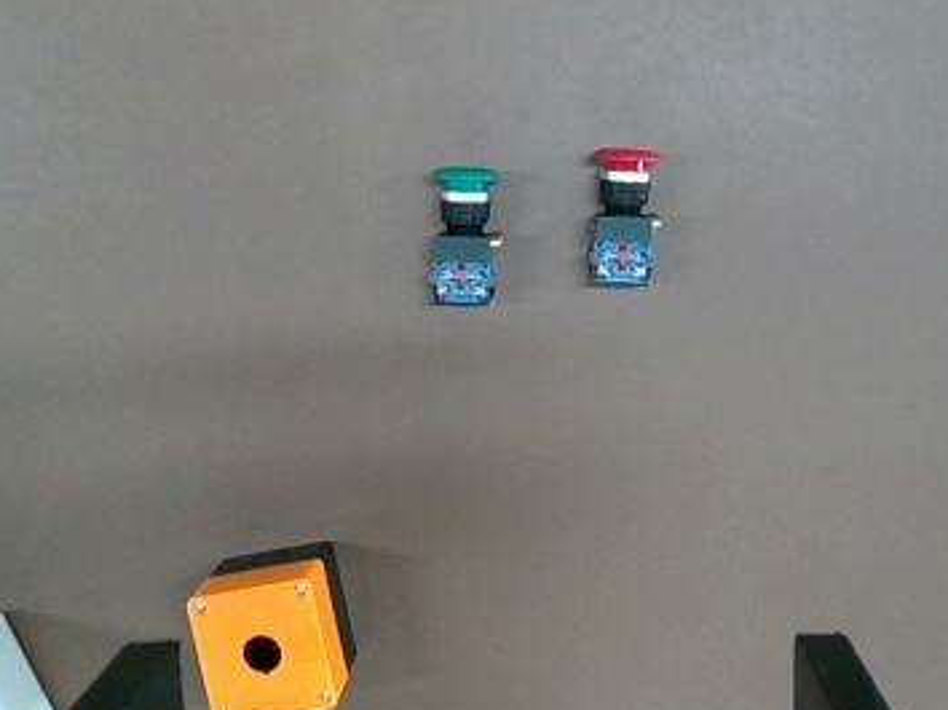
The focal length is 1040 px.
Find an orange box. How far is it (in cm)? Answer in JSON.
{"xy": [269, 620], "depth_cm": 58.8}
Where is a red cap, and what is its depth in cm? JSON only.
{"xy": [619, 159], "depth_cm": 59.4}
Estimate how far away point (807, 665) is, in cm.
14.0
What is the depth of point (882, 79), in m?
0.611
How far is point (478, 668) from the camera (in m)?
0.653
